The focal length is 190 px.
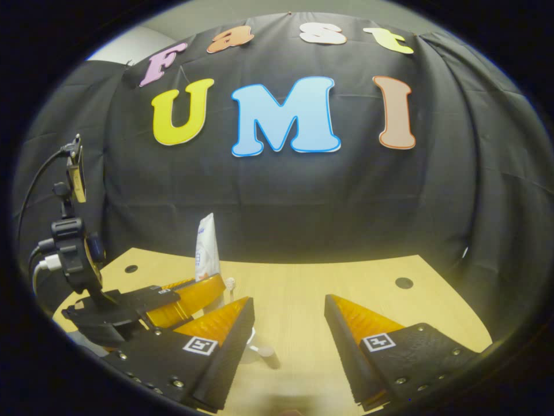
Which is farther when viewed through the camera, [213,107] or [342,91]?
[213,107]

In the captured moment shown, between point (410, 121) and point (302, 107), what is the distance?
0.383 m

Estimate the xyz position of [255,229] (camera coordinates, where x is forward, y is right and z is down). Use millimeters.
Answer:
(648, -77, 84)

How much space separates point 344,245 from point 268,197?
32.6 cm

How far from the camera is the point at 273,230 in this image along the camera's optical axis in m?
0.637

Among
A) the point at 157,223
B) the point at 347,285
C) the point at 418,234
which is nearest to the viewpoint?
the point at 347,285

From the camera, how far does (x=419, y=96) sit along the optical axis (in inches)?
15.97

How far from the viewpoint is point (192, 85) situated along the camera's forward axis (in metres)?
0.572

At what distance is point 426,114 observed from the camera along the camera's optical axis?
421 mm

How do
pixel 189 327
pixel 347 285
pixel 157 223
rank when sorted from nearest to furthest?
1. pixel 189 327
2. pixel 347 285
3. pixel 157 223

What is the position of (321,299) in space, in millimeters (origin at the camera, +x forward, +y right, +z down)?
(373, 101, 239)

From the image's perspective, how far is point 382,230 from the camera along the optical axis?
56.7cm

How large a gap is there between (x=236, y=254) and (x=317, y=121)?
0.610 metres

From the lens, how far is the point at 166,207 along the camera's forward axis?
2.295 ft

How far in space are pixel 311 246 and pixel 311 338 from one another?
0.390 metres

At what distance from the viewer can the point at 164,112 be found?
2.015 feet

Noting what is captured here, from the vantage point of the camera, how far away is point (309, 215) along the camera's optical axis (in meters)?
0.602

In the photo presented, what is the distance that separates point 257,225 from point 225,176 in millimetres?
226

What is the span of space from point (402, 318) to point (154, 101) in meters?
1.268

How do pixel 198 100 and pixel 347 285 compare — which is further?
pixel 198 100

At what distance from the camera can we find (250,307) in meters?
0.129

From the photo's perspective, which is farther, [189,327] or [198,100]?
[198,100]

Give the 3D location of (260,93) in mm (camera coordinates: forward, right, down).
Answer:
(538, -65, -457)
